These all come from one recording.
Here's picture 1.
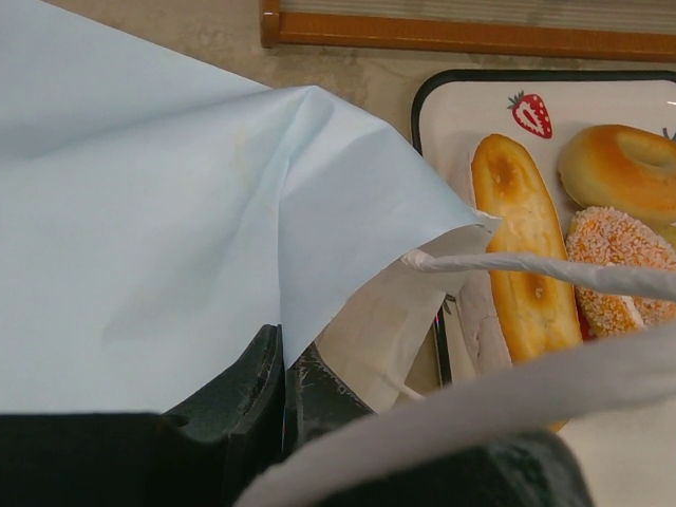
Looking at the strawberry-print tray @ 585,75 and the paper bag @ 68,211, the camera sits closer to the paper bag.
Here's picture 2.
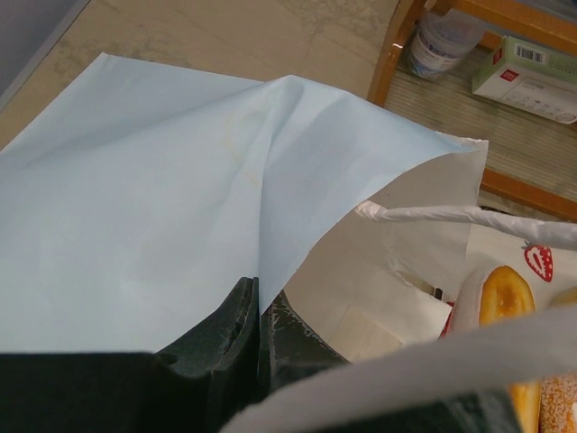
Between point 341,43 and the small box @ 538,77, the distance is 0.198 m.
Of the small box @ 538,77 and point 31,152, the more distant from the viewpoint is the small box @ 538,77.
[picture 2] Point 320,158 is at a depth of 0.150 m.
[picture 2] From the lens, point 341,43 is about 0.431 m away.
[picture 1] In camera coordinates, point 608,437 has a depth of 0.336 m.
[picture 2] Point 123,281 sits 0.241 m from the camera.
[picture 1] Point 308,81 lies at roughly 0.341 m from the camera.
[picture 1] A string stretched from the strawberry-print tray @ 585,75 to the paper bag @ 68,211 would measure 0.400 m.
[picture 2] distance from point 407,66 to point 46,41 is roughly 0.378 m
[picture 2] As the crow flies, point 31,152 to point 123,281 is 0.126 m.
